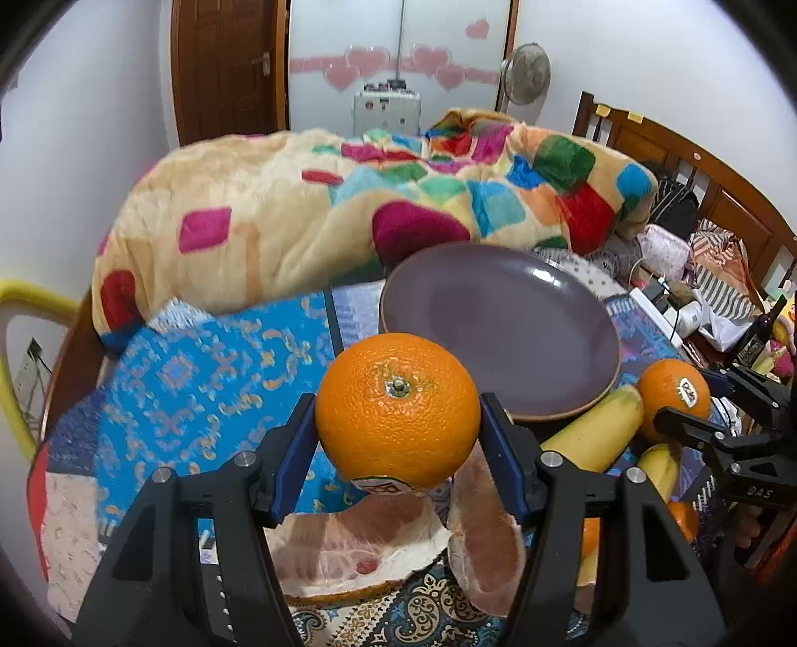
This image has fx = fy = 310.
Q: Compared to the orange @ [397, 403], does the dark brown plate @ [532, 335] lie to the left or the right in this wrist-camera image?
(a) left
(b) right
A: b
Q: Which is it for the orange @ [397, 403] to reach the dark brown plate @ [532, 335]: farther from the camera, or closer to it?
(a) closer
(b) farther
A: b
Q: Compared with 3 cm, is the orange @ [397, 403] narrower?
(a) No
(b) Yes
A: a
